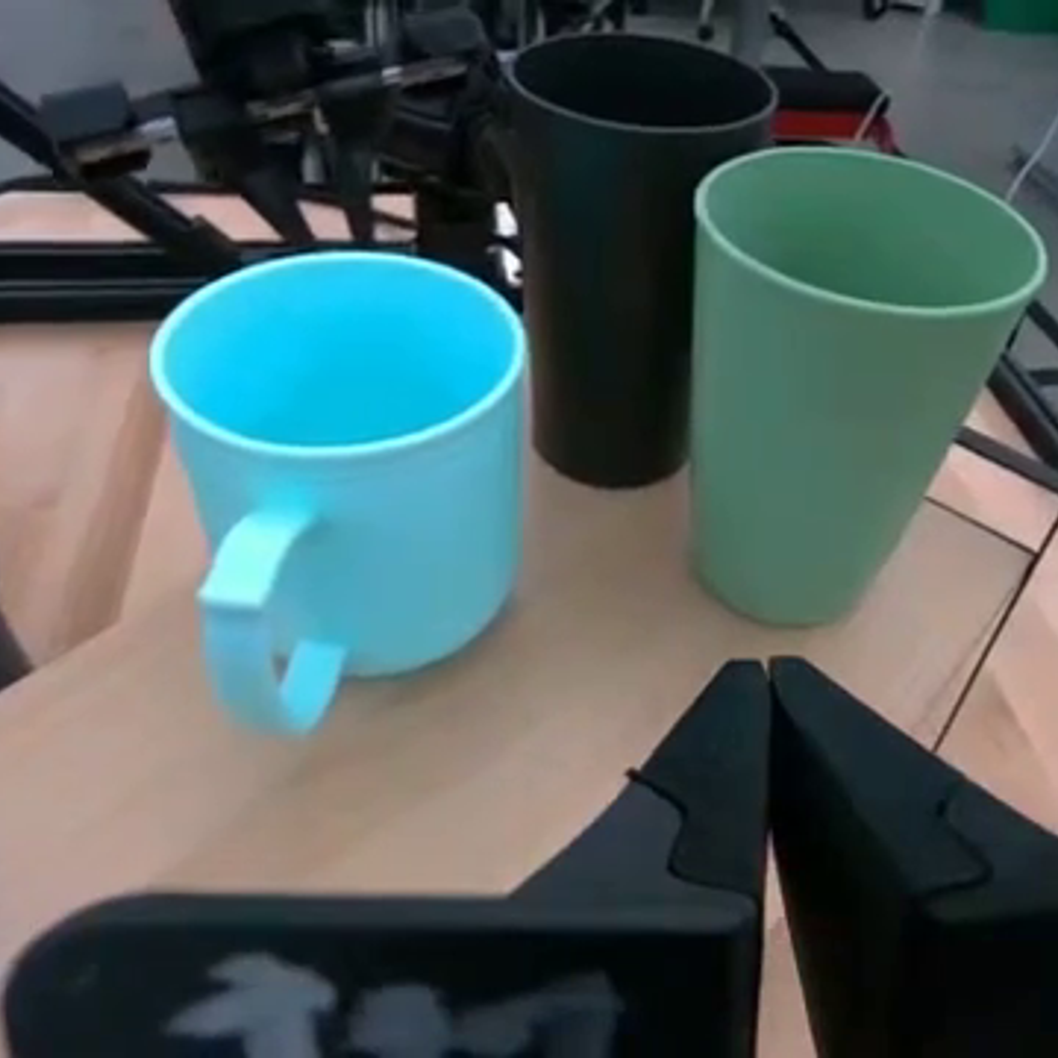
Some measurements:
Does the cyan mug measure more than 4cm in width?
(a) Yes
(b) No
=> a
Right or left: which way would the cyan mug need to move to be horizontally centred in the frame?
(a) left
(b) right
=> b
